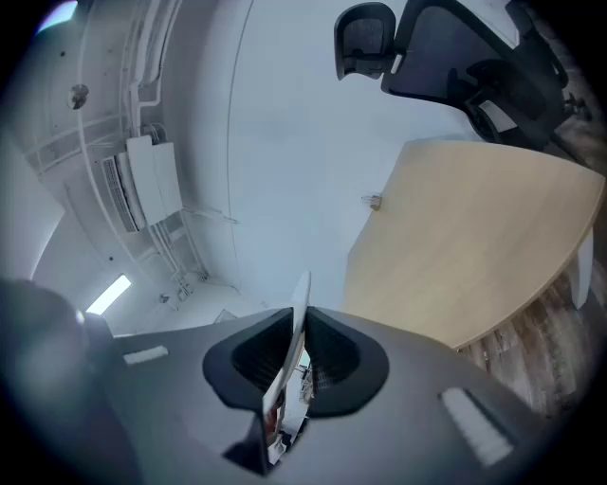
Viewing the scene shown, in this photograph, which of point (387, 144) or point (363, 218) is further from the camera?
point (363, 218)

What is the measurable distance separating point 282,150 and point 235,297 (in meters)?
3.227

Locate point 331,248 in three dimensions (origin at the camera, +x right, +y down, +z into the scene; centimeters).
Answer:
(25.9, 8.5, 126.0)

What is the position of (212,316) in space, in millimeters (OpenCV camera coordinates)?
(-2032, 1771, 2725)

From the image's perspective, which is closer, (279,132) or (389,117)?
(389,117)

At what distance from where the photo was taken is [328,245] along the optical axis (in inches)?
49.54

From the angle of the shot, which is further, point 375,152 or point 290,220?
point 290,220

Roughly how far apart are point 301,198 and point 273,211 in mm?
319

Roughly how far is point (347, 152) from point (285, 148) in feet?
1.396

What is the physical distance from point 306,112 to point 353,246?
1.045 metres

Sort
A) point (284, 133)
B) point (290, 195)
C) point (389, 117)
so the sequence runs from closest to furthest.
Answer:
point (389, 117) < point (284, 133) < point (290, 195)

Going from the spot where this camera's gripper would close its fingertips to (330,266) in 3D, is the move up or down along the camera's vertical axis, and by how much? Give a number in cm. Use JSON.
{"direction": "down", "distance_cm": 21.7}

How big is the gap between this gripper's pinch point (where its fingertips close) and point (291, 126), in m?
1.064

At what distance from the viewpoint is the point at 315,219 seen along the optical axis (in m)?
1.167

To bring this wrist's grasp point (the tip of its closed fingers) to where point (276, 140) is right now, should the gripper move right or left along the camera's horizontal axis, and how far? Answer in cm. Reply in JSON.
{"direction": "left", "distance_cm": 17.8}

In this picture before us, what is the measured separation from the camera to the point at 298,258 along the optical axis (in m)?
1.491

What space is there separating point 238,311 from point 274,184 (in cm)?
295.1

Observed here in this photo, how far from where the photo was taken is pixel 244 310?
2.881 metres

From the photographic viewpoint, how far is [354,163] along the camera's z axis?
817 millimetres

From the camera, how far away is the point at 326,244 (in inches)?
49.57

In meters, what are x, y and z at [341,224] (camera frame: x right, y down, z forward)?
(0.311, -0.112, 1.105)

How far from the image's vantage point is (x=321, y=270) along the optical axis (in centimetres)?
145.1

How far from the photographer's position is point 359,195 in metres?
0.922

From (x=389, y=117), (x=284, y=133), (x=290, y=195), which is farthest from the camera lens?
(x=290, y=195)

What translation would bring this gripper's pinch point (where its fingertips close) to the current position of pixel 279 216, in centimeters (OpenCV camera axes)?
(-20.3, -26.1, 118.5)

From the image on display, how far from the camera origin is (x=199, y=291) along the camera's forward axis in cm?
304.8

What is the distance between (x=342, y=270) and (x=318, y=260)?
261 millimetres
